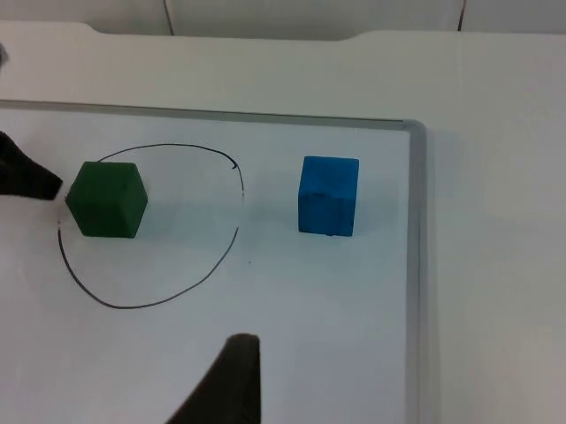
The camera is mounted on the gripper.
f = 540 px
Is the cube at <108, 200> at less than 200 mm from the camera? No.
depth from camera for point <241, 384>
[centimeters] 9.3
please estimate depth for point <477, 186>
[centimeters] 51.2
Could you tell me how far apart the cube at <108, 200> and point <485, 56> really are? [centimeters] 47.5
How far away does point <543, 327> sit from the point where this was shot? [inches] 16.1
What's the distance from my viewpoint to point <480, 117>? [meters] 0.580
